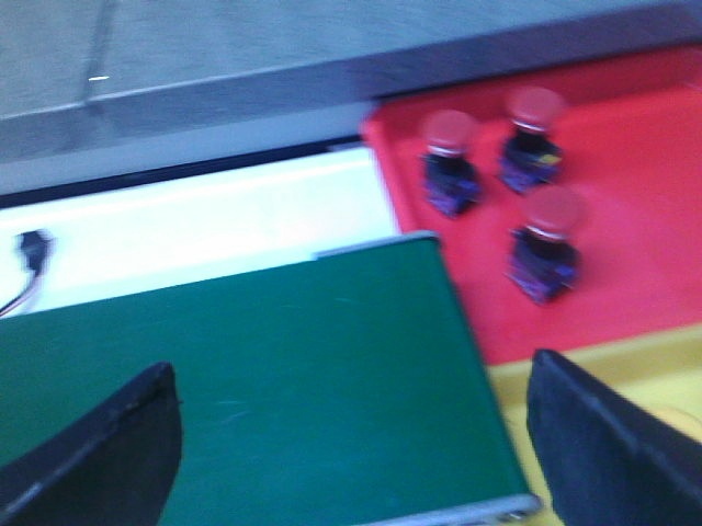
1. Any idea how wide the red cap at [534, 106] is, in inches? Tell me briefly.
In reality, the red cap at [534, 106] is 1.4 inches wide.
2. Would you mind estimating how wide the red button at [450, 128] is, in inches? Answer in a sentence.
The physical width of the red button at [450, 128] comes out to 1.5 inches.
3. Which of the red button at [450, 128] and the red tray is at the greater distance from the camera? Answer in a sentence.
For the red button at [450, 128] versus the red tray, the deeper object is the red tray.
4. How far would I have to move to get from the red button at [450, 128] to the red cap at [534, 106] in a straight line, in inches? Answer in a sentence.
The red button at [450, 128] and the red cap at [534, 106] sit about 2.5 inches from each other.
